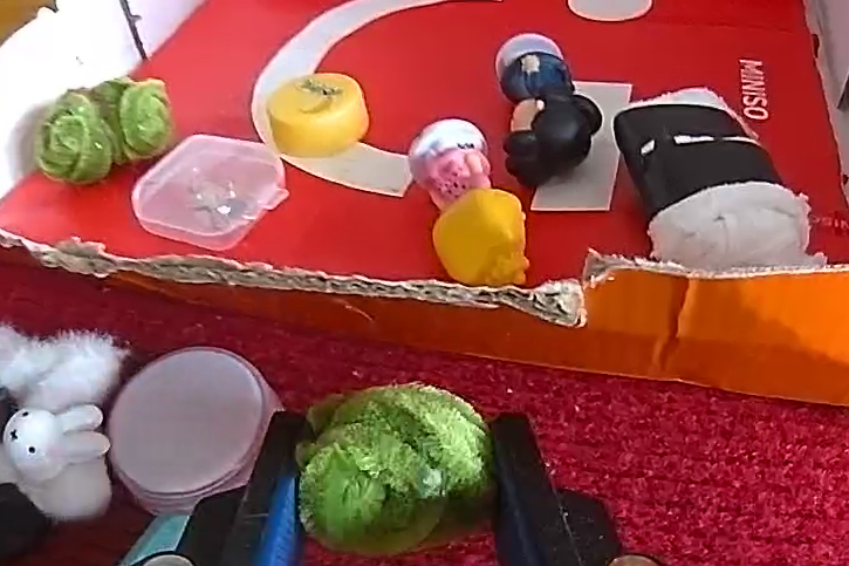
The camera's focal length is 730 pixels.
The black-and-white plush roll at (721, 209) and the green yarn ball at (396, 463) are 8 centimeters apart.
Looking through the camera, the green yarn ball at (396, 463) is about 10 centimeters away.
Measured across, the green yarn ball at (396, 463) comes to 3 centimeters.
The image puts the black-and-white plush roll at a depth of 14 centimeters.
